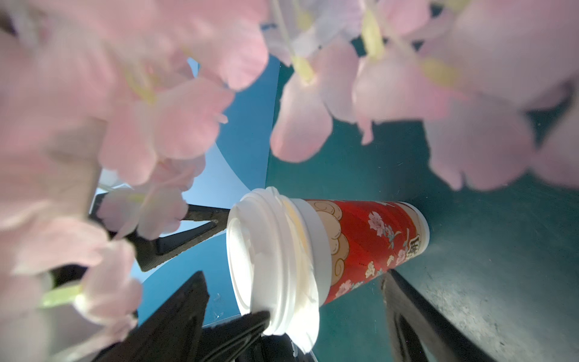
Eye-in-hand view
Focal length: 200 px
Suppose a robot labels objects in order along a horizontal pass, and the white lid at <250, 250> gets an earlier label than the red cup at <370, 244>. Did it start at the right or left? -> left
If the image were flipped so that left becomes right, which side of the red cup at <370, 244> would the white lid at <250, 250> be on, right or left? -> right
